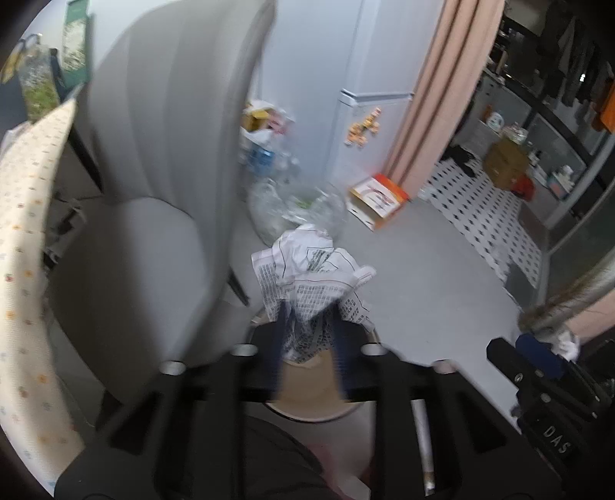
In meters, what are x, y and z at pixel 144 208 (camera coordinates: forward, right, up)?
(0.459, -0.386, 0.089)

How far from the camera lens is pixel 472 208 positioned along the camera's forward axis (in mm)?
1376

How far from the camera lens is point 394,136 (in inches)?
39.64

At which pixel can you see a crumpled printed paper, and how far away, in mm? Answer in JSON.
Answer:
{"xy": [311, 277], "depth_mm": 116}

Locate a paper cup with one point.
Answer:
(319, 389)

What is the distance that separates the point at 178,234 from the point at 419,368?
483 millimetres

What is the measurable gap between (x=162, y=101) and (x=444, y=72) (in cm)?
99.8

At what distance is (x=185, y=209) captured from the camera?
463 mm

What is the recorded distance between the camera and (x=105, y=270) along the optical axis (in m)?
0.358

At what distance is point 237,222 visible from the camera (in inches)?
39.34

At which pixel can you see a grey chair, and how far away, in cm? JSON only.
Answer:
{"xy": [154, 192], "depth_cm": 47.4}

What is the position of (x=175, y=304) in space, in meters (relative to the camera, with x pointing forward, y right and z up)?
(0.361, -0.233, -0.101)

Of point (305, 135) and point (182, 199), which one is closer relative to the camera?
point (182, 199)

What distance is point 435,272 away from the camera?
40.11 inches

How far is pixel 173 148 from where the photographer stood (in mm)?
366

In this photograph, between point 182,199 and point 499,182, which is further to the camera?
point 499,182

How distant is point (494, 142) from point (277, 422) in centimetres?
287.0

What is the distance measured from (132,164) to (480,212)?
1.934m

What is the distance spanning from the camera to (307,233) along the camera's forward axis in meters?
0.136

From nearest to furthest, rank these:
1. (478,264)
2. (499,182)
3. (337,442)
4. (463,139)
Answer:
1. (337,442)
2. (478,264)
3. (499,182)
4. (463,139)
